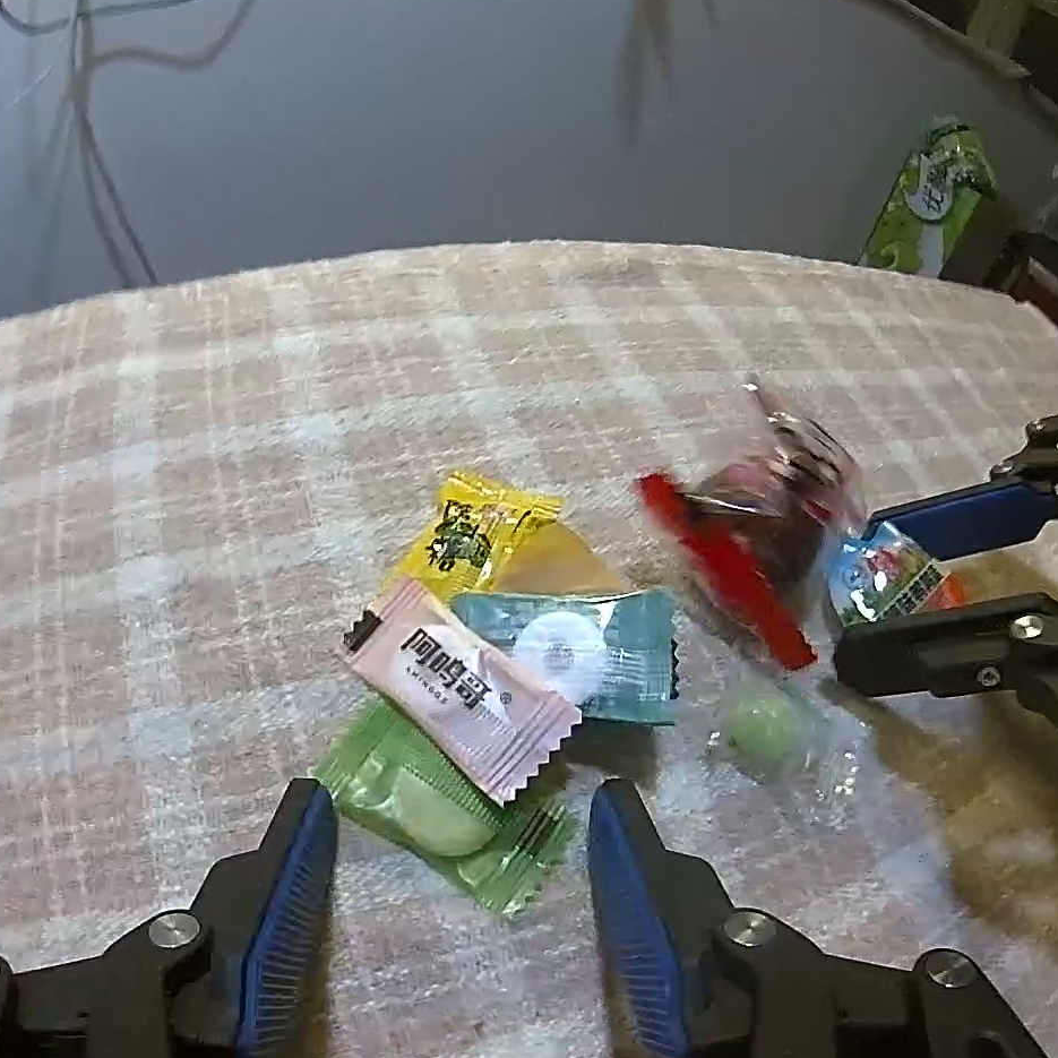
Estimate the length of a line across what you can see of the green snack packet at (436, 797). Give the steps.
True size ≈ 4.6 cm
Endpoints: (343, 737), (551, 871)
Size in pixels = √((551 − 343)² + (871 − 737)²) = 247 px
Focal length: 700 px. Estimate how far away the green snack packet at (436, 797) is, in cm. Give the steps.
Distance from the camera = focal length × true size ÷ size in pixels = 700 × 4.6 ÷ 247 = 13.0 cm
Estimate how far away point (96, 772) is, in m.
0.121
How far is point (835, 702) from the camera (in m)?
0.150
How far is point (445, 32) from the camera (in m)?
0.435
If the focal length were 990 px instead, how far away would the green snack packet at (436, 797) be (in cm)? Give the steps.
Distance from the camera = focal length × true size ÷ size in pixels = 990 × 4.6 ÷ 247 = 18.4 cm
